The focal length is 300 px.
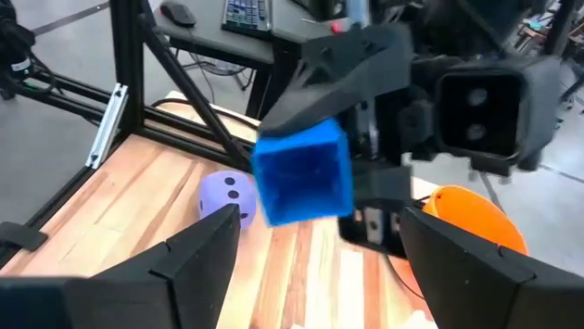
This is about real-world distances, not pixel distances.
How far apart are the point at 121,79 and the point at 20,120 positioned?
149.1 centimetres

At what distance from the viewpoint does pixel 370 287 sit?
0.521 m

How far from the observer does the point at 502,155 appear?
149 mm

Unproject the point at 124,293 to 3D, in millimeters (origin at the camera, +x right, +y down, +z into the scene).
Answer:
(-25, 20, 45)

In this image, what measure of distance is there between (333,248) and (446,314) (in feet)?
1.609

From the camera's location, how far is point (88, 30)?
91.65 inches

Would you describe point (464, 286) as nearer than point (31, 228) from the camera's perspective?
Yes

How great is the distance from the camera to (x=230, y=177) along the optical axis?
0.488 meters

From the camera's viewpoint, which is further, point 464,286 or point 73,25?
point 73,25

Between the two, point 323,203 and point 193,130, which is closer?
point 323,203

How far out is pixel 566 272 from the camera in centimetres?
6.1

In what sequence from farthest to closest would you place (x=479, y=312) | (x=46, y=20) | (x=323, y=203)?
(x=46, y=20)
(x=323, y=203)
(x=479, y=312)

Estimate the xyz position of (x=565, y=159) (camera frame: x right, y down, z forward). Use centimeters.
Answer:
(323.5, -5.5, 351.8)

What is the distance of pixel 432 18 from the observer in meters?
0.204

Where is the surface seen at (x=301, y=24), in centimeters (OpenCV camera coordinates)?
(2.9, -42.7, 91.8)

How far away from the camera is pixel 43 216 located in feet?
1.419

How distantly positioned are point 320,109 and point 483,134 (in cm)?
9.2

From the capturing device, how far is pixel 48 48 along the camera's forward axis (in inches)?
79.37

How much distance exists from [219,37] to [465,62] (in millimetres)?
817

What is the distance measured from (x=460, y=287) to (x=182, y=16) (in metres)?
0.942

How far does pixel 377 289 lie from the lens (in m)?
0.522

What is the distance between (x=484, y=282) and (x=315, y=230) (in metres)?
0.516

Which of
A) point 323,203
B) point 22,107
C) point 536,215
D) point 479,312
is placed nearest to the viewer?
point 479,312
